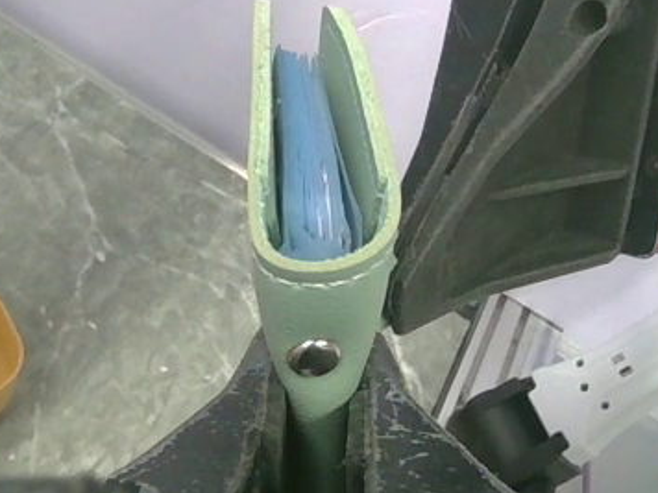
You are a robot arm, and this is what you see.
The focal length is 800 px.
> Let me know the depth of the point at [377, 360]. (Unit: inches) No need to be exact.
5
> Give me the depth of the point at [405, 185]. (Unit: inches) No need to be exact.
7
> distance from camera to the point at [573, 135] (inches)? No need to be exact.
8
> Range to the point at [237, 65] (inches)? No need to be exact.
34
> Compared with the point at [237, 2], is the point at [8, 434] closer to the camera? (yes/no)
Yes
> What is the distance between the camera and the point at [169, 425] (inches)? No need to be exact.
24
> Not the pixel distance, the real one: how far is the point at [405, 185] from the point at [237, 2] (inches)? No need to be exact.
27
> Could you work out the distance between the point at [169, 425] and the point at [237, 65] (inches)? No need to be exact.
16
